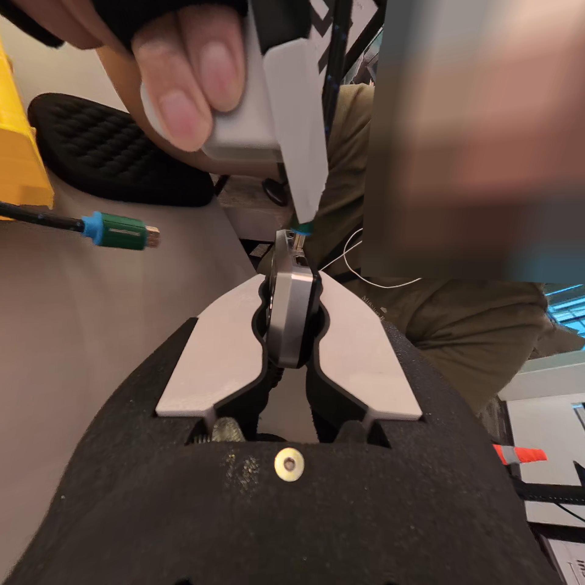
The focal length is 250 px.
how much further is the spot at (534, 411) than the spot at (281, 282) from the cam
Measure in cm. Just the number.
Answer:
317.2
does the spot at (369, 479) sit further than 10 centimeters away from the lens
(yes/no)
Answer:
no
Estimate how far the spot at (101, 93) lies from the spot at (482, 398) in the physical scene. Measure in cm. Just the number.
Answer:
60.1
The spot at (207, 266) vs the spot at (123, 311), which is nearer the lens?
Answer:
spot at (123, 311)
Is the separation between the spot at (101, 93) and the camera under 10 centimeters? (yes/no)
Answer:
no
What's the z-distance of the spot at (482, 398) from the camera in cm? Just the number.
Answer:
28.4
